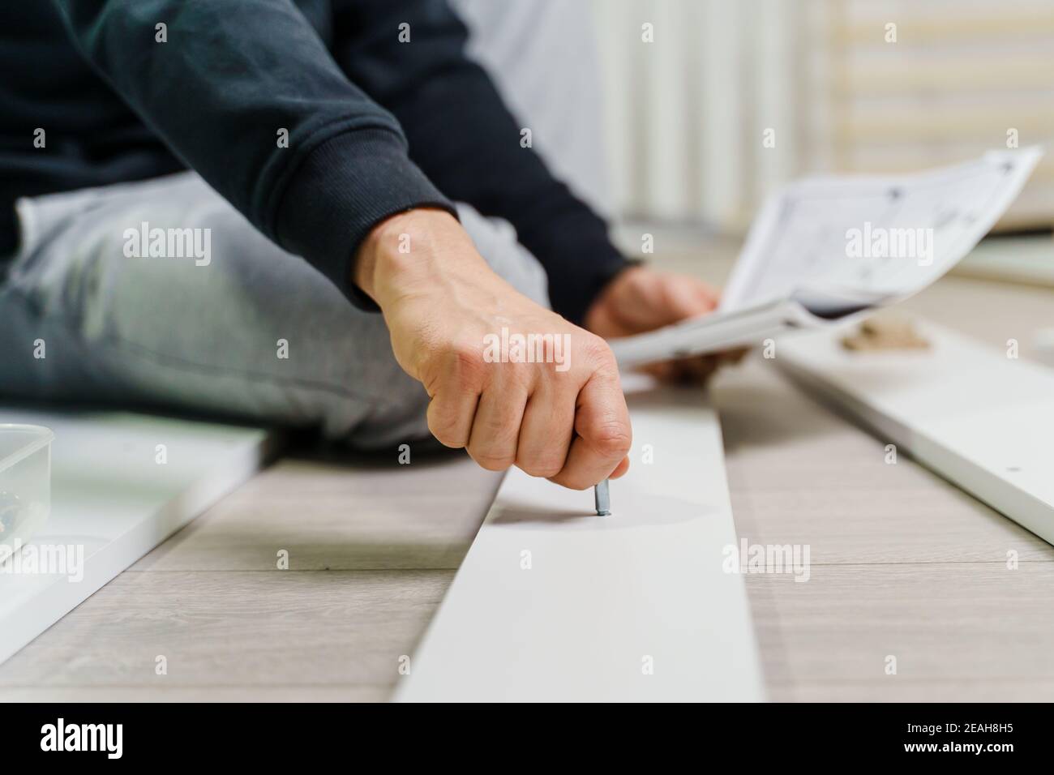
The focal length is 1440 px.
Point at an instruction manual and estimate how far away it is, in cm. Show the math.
Position in the image: (846, 251)
Opposite edges: (618, 358), (1042, 153)
Apparent size = √((1042 - 618)² + (358 - 153)²) = 471 px
Physical size ≈ 26.5 cm
Depth = focal length · physical size / apparent size = 1440 · 26.5 / 471 = 81.0 cm
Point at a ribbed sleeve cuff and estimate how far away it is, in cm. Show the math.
Position in the image: (349, 200)
Opposite edges: (298, 253), (404, 146)
Apparent size = √((404 - 298)² + (253 - 146)²) = 151 px
Physical size ≈ 6.4 cm
Depth = focal length · physical size / apparent size = 1440 · 6.4 / 151 = 61.0 cm
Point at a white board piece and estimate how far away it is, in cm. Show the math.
Position in the image: (601, 584)
Opposite edges: (396, 698), (728, 502)
Apparent size = √((728 - 396)² + (698 - 502)²) = 386 px
Physical size ≈ 14.3 cm
Depth = focal length · physical size / apparent size = 1440 · 14.3 / 386 = 53.3 cm
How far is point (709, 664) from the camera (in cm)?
48.6
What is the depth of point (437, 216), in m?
0.615
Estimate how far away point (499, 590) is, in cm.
54.4
